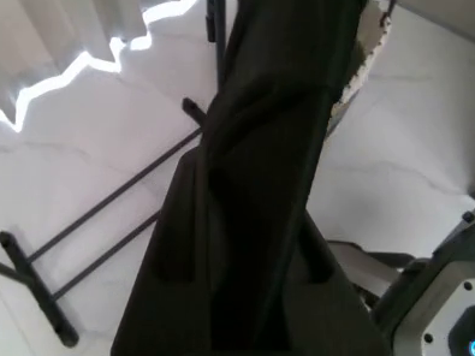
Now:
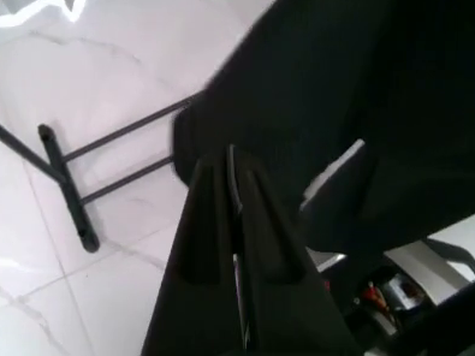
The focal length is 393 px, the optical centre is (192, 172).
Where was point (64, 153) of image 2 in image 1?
[27, 254]
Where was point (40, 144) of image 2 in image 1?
[2, 252]
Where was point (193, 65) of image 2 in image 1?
[135, 146]
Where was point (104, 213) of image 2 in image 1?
[77, 304]
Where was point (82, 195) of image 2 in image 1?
[52, 291]
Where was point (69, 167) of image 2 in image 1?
[34, 267]
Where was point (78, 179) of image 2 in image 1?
[46, 277]
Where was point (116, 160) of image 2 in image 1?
[79, 250]
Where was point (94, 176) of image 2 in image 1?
[61, 269]
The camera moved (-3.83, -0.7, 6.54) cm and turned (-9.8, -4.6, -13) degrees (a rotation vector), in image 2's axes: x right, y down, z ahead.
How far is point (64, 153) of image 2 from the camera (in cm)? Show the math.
In image 1: (27, 254)
Lens distortion: small
With the camera's turn undone = (27, 254) rotated by (9.8, 4.6, 13) degrees = (59, 151)
Disparity in x = 59 - 64 = -5 px, too small to triangulate
Depth ≈ 112.0 cm
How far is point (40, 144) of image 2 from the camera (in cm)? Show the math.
In image 1: (2, 252)
Lens distortion: small
With the camera's turn undone = (2, 252) rotated by (9.8, 4.6, 13) degrees = (36, 144)
Disparity in x = 36 - 40 = -4 px, too small to triangulate
Depth ≈ 113.4 cm
